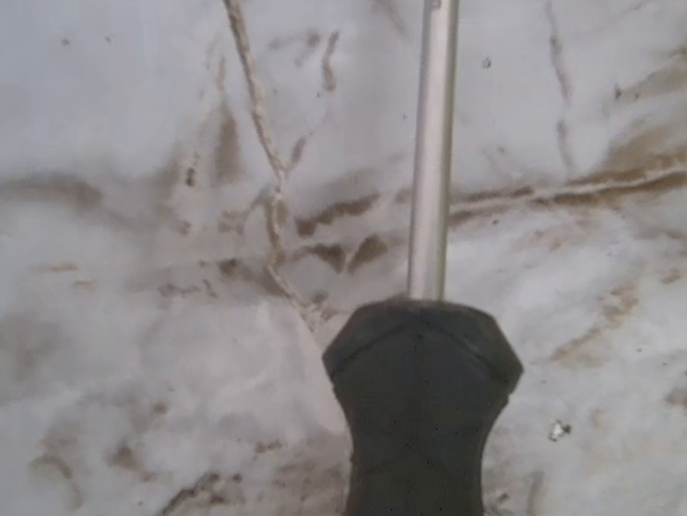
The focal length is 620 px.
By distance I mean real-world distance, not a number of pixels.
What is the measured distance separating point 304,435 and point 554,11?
0.293 ft

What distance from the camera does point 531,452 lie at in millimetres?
111

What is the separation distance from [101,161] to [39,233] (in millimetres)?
17

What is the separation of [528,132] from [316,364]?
58 mm

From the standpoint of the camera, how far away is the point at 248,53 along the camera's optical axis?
0.415 feet

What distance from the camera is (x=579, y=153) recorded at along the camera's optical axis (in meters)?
0.119

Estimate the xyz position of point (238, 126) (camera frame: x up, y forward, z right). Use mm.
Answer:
(22, 124, -19)

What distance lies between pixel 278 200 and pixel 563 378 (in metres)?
0.062

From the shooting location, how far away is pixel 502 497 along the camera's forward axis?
0.110m

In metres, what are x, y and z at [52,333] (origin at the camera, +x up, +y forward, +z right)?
(-0.014, 0.120, -0.054)

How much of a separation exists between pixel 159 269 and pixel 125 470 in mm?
36

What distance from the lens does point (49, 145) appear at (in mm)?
125

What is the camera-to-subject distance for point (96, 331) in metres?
0.119

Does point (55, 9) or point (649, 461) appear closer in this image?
point (649, 461)

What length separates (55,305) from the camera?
0.396ft

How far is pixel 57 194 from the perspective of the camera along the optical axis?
0.406ft

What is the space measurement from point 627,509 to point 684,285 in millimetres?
41

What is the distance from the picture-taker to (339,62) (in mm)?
125

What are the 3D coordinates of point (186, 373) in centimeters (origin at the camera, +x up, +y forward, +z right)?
(-2.1, 11.7, -2.9)
